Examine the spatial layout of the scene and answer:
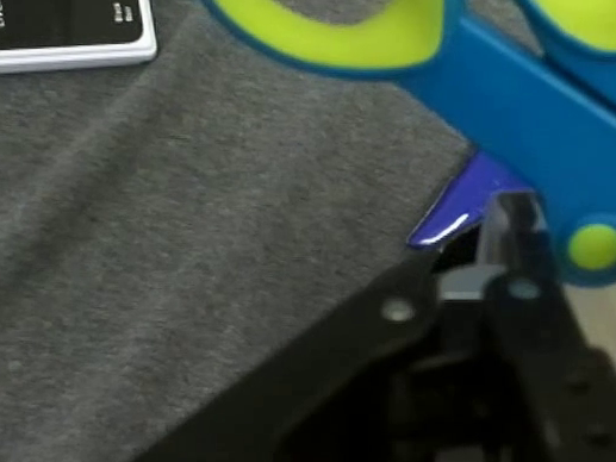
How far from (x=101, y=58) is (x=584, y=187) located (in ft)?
0.829

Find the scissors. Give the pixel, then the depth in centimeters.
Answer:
(565, 129), 14.0 centimeters

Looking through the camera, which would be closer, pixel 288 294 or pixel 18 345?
pixel 18 345

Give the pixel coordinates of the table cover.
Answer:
[254,348]

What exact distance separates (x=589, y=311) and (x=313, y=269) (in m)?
0.214

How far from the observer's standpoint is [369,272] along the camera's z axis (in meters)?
0.373

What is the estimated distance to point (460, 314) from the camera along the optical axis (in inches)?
4.99

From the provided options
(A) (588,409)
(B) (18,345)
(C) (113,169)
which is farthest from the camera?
(C) (113,169)

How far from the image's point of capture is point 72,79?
361mm

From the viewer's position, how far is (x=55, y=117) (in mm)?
356

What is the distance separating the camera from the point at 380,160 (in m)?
0.387

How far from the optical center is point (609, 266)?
154mm

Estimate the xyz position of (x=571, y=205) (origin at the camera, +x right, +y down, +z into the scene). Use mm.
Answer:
(46, -4, 149)

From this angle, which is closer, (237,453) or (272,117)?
(237,453)

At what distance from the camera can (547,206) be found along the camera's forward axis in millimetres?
150

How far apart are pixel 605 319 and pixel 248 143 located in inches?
9.19

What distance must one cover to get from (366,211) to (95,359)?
0.121 meters

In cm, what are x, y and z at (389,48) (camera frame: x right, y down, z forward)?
(1.3, -2.9, 13.7)

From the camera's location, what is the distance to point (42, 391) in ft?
1.093
